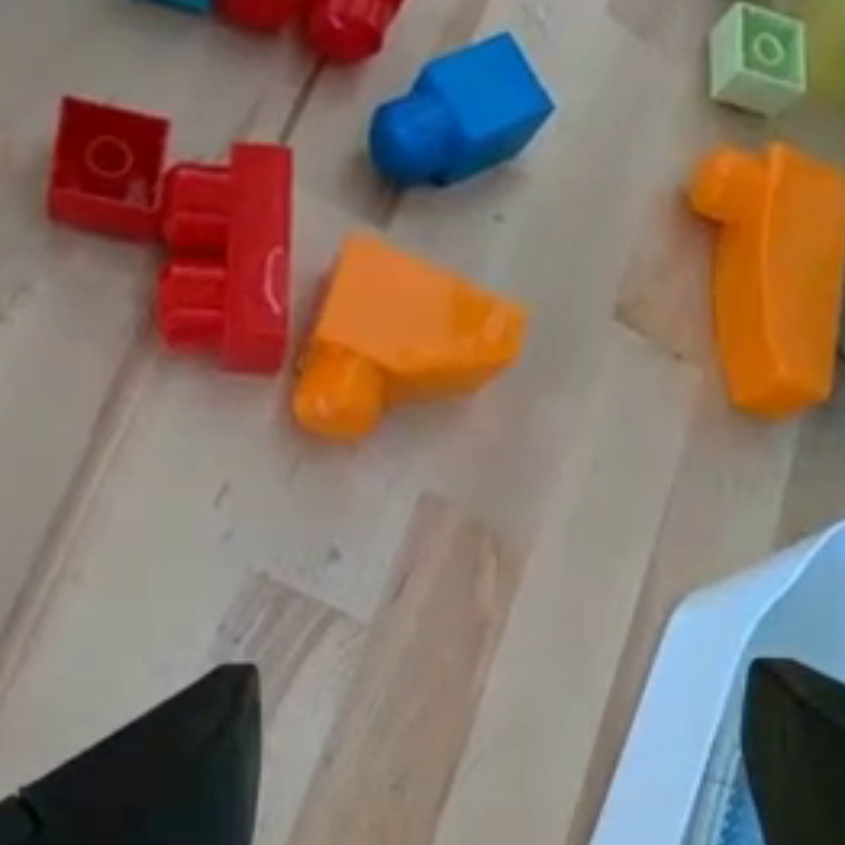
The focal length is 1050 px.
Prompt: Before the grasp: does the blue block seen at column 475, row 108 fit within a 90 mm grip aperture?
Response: Yes.

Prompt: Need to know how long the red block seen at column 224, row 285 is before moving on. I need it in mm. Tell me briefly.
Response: Probably 60 mm.

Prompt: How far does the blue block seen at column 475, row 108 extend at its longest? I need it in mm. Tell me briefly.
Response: 62 mm.

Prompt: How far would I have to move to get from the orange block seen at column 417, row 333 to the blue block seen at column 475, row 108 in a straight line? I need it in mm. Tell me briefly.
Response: Around 86 mm, point to point.

